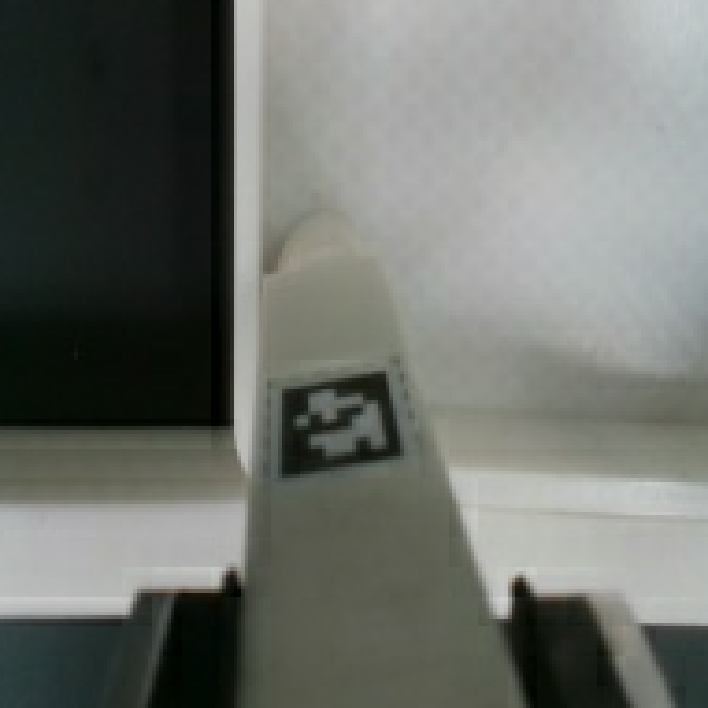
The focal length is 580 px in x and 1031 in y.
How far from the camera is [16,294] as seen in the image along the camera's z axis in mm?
179

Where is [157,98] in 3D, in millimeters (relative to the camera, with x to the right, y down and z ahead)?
(-58, -43, 172)

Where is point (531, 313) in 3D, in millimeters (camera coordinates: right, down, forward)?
(58, -8, 193)

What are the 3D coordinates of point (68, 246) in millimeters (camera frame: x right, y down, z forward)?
(-88, -19, 178)

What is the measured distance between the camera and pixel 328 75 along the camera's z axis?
173 millimetres

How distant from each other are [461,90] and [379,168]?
0.028 metres

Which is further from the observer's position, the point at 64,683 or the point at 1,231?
the point at 64,683

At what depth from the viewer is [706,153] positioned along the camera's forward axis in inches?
7.37

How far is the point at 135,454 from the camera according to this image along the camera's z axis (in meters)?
0.182

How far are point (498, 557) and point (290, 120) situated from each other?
9.7 cm

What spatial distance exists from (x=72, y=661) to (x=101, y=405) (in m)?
0.057

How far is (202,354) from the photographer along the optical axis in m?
0.188

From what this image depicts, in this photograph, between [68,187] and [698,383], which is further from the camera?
[698,383]

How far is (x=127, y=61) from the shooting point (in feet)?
0.554

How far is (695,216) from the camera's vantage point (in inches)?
7.52

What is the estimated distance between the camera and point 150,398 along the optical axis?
0.189 meters

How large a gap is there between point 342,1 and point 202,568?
0.102 metres

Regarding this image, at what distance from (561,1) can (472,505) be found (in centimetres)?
8.8

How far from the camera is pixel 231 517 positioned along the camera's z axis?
0.170 meters
